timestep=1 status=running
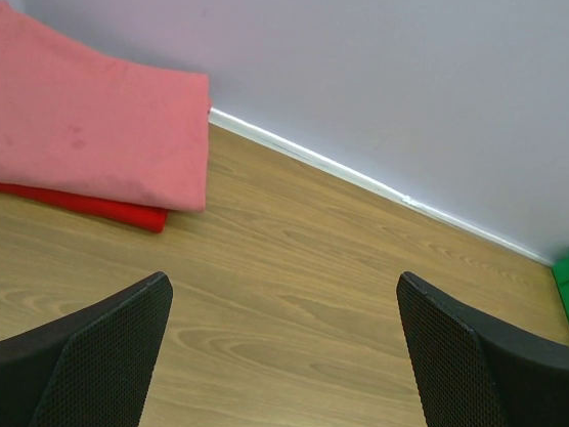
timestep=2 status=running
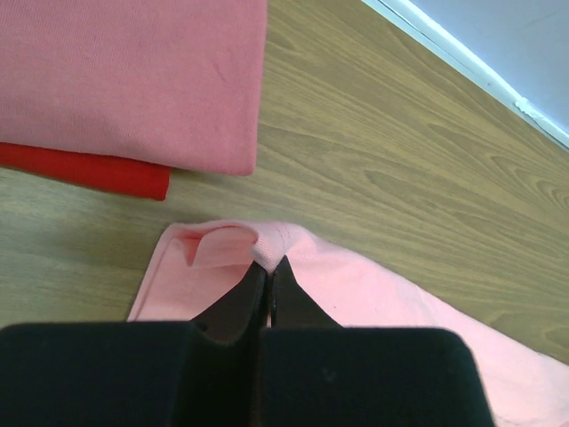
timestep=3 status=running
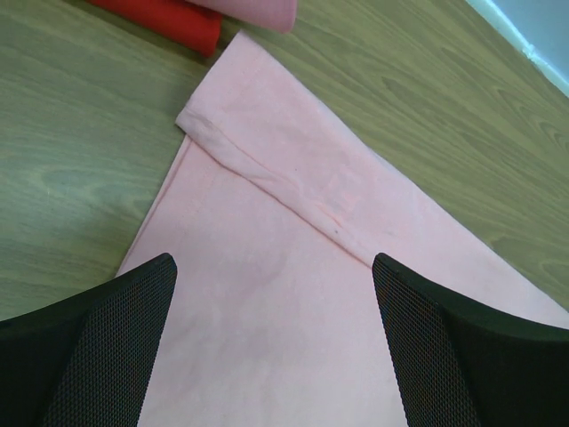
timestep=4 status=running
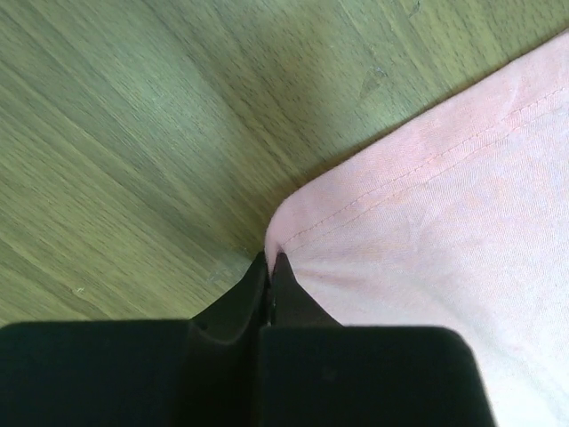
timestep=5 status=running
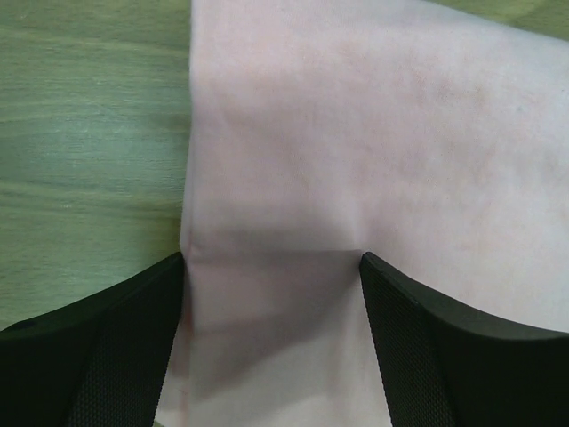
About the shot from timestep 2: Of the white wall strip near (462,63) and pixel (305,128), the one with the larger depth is the white wall strip near (462,63).
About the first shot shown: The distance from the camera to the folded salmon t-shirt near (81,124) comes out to 44 cm.
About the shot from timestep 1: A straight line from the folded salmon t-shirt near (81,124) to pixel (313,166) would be 33 cm long.
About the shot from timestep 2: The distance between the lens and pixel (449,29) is 34 cm.
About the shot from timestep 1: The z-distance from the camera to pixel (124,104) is 47 cm.
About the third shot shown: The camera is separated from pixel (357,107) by 30 cm.
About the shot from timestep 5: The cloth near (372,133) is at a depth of 14 cm.
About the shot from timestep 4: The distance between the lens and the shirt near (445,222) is 15 cm.
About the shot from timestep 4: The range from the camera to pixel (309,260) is 15 cm.
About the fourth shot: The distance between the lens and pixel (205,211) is 14 cm.
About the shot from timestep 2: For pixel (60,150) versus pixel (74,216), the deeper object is pixel (74,216).
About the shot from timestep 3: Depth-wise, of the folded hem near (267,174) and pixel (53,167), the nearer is pixel (53,167).
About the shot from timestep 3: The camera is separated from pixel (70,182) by 20 cm.
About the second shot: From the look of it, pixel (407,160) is 31 cm from the camera.
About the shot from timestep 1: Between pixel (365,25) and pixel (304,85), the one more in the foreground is pixel (365,25).
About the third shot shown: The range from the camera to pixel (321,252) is 28 cm.
